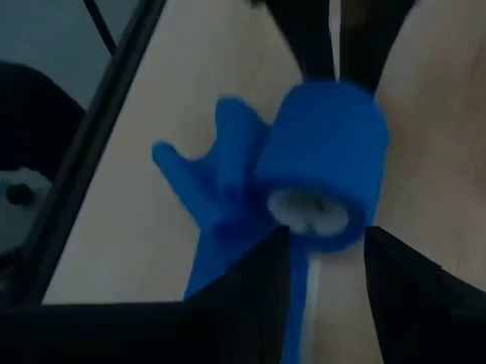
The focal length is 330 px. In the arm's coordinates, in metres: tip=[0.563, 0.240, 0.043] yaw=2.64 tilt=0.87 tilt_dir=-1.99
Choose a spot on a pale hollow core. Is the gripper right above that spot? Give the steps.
Pale hollow core: at (315, 216)
Going straight down, the gripper lands at: (324, 256)
Offset right in the picture ~ -0.003 m
Offset up in the picture ~ 0.010 m
Picture right, in the arm's axes = (cos(yaw), sin(yaw)) = (cos(2.64), sin(2.64)) = (-0.877, 0.481)
Picture up, in the arm's axes = (-sin(yaw), cos(yaw)) = (-0.481, -0.877)
Move = offset right * picture right + offset up * picture up = -0.003 * (-0.877, 0.481) + 0.010 * (-0.481, -0.877) = (-0.002, -0.010) m
New position = tip + move = (0.563, 0.240) + (-0.002, -0.010) = (0.561, 0.230) m
Length of the move = sqrt((-0.002)**2 + (-0.010)**2) = 0.010 m
Lined up (within 0.02 m)? 0.010 < 0.02, so yes
